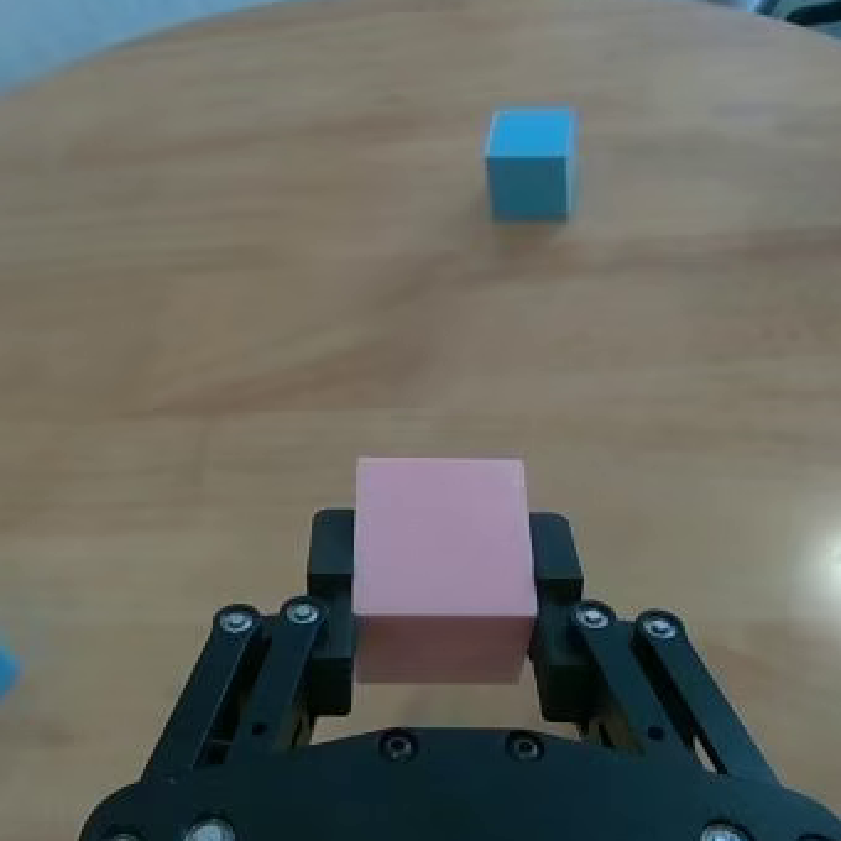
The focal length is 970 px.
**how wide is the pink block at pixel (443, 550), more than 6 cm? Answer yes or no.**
No.

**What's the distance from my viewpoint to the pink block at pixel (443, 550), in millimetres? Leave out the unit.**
158

